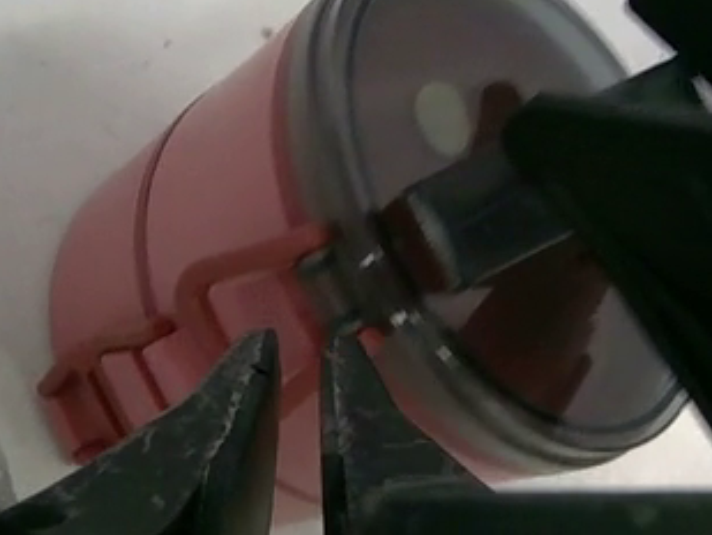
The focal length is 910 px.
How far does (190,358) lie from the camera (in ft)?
0.771

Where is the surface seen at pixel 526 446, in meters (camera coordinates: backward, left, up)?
(-0.201, -0.038, -0.039)

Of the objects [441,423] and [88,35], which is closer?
[441,423]

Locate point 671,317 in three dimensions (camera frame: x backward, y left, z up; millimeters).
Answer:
(-175, -60, -9)

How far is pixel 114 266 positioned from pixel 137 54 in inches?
4.91

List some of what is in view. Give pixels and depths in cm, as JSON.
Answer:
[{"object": "red side latch", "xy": [178, 328], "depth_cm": 23.3}]

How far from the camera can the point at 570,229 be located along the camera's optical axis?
0.651ft

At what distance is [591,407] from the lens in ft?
0.707

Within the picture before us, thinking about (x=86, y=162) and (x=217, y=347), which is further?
(x=86, y=162)

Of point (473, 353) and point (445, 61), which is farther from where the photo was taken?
point (445, 61)

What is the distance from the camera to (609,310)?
0.232 meters

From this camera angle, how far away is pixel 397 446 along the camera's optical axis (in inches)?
3.77

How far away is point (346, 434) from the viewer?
99mm

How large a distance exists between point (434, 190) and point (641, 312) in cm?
4.9

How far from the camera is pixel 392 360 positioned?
0.642 feet

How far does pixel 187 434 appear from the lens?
99 millimetres

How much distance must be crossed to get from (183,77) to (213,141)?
0.144 meters

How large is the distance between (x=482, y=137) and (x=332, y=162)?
0.051m
